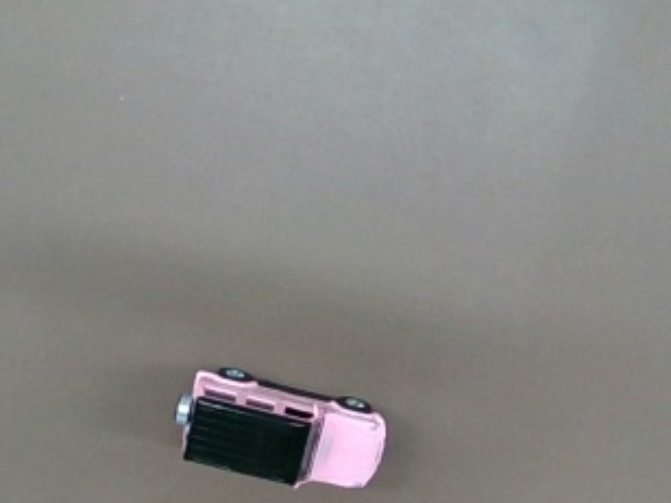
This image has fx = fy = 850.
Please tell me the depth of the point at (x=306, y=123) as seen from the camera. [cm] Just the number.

50.3

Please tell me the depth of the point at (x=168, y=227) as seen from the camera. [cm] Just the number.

51.2

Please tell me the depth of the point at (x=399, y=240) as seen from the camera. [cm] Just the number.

51.4

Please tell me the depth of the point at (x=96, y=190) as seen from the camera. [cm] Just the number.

50.8

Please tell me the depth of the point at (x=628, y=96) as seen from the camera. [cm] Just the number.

50.2

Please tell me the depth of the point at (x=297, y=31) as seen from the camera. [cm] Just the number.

49.6

